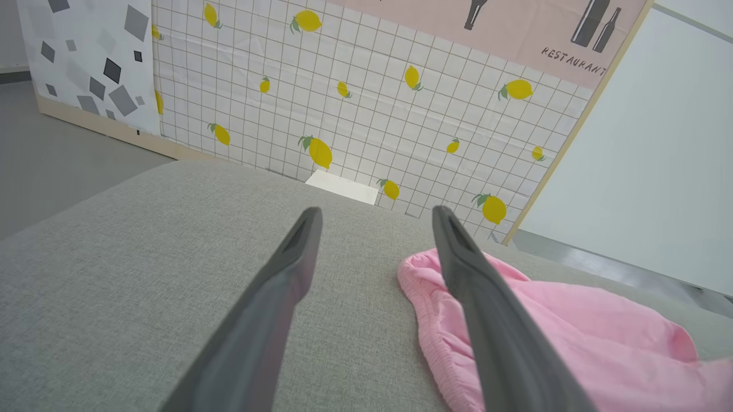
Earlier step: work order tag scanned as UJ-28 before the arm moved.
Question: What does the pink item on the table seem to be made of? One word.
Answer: Fabric

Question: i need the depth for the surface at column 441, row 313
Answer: 0.223m

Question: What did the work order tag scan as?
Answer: The work order tag scanned as UJ-28.

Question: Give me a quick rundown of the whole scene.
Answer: Two dark gripper fingers point out over a grey surface, with a crumpled pink cloth item lying on the right. Behind it stands a white grid-patterned panel with yellow lemons and a pink strip along the top. A white panel is on the far right, and a piece with grey diamond shapes is at the upper left.

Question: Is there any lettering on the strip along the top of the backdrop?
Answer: Yes, it has the word RESTAURANT on it.

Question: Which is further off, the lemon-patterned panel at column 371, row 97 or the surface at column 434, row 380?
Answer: the lemon-patterned panel at column 371, row 97

